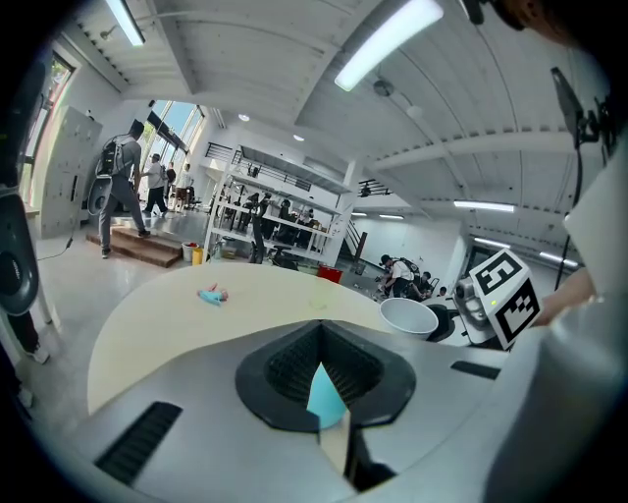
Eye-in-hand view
(1) I'd like the distance from the camera to pixel (259, 220). (Unit: meters) Digits only.
Solution: 1.49
(2) how far away is the container @ (409, 318) from the camera in this shot
(Unit: meters) Digits only.
Solution: 0.18
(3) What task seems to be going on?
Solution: Tabletop object manipulation with a gripper
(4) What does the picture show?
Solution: A fisheye view from a gripper over a pale round-edged table in a busy workshop-like room, with a small blue and pink item and a white container on the table and people in the background.
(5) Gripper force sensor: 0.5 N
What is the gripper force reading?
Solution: 0.5 N
(6) Camera distance of pixel (334, 252), in meters? Digits only.
Solution: 2.69
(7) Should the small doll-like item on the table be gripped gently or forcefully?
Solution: Gently
